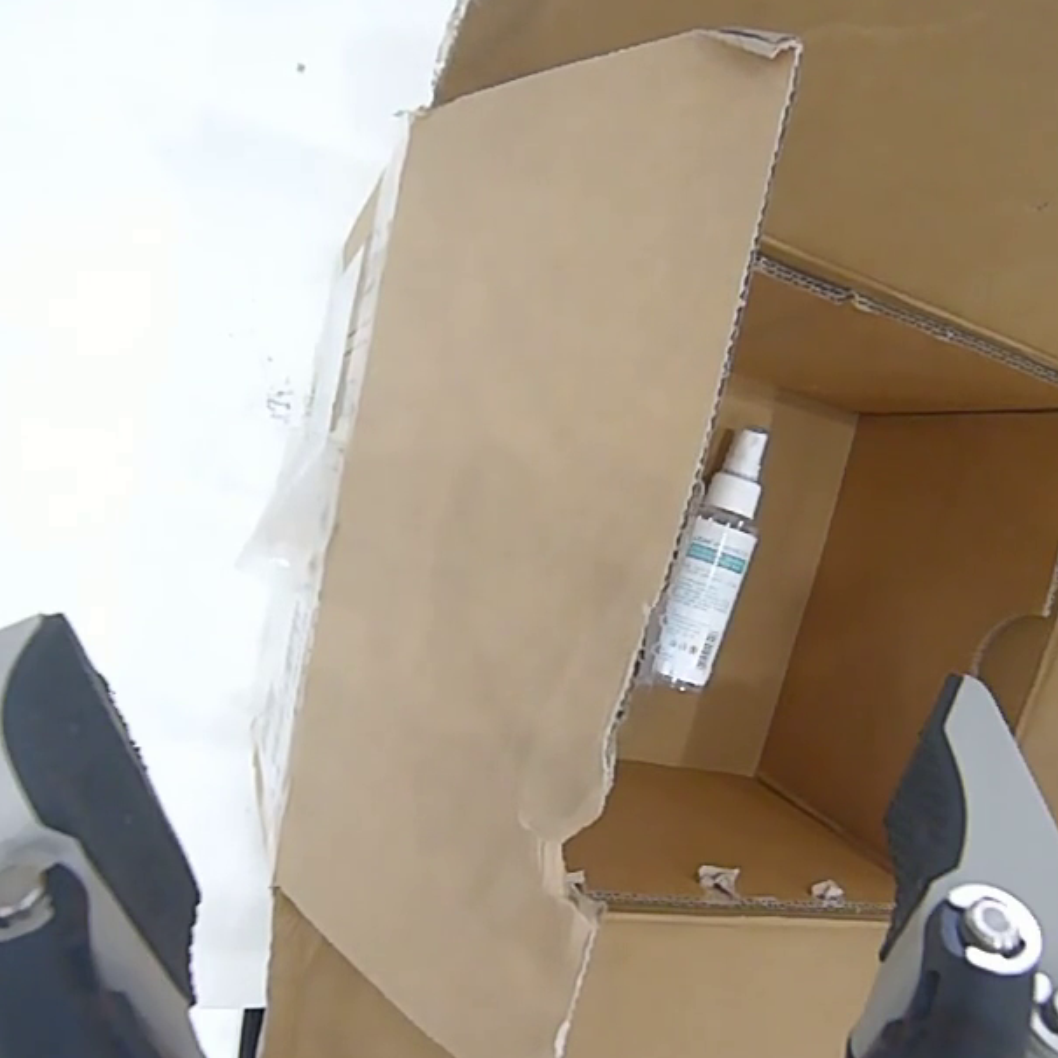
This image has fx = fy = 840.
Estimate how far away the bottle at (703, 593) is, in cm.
43.9
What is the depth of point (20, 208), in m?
0.326
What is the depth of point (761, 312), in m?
0.322
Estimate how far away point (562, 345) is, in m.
0.174
